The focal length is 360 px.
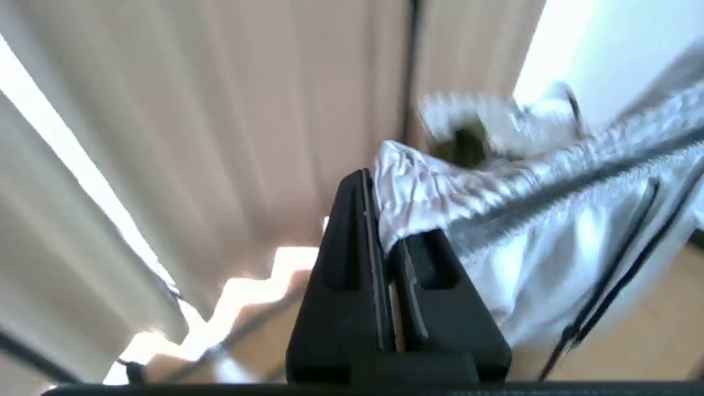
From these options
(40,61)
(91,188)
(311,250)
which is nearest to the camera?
(40,61)

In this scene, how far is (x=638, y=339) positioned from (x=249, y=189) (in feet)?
3.790

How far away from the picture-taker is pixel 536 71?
1350 mm

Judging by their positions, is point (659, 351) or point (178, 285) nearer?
point (178, 285)

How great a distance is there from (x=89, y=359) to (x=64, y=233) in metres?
0.365

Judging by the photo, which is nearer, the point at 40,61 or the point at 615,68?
the point at 40,61

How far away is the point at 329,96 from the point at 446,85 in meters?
0.427

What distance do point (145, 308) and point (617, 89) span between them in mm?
1551

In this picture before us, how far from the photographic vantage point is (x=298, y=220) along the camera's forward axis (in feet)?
3.332

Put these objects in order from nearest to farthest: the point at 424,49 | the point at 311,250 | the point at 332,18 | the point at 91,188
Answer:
the point at 91,188
the point at 332,18
the point at 424,49
the point at 311,250

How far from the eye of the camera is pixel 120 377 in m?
0.895

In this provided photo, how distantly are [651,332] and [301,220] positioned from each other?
1062 millimetres

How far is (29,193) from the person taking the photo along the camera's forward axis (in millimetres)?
576

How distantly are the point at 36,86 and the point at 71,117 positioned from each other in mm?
55

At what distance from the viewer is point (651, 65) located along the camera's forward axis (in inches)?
43.41

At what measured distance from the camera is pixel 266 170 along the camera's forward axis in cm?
85.4

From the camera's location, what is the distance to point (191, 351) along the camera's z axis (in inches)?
37.12

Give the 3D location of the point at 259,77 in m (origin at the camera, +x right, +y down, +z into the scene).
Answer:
(-0.179, -0.235, 0.698)

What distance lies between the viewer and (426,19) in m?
0.874

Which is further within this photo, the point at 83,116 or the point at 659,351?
the point at 659,351

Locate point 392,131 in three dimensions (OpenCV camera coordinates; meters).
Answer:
(0.118, -0.195, 1.058)

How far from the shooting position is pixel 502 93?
136.3 cm

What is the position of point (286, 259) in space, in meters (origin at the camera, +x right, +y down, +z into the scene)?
(-0.201, 0.189, 1.105)
